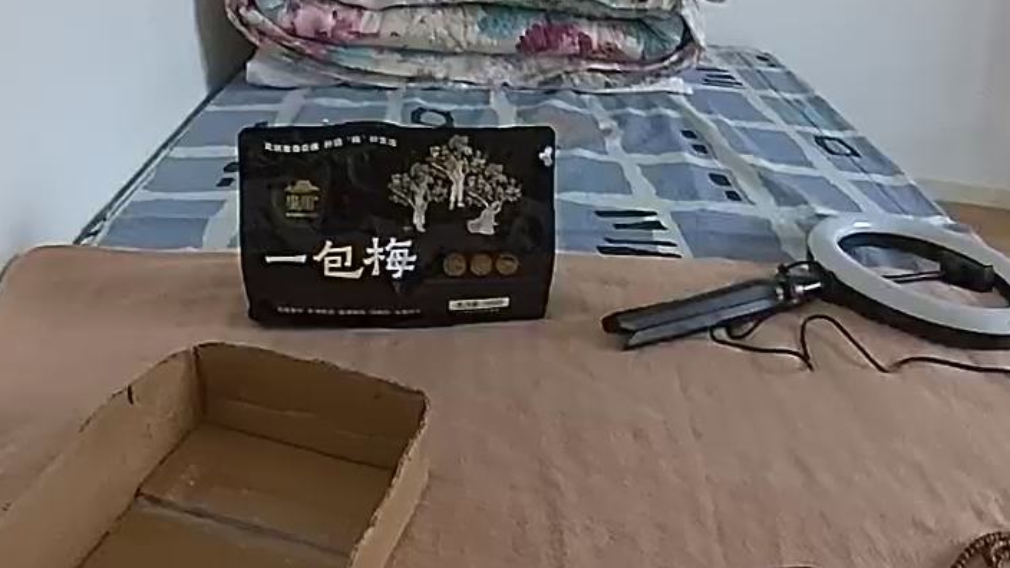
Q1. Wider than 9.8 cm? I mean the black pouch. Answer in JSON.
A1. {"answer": true}

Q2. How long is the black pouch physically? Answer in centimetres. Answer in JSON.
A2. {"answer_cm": 23.2}

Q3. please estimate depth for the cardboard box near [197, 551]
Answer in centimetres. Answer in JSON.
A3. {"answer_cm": 46.6}

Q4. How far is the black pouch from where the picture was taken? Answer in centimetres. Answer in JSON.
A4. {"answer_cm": 64.0}

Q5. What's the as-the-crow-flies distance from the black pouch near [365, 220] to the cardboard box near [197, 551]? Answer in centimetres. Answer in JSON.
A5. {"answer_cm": 28.4}

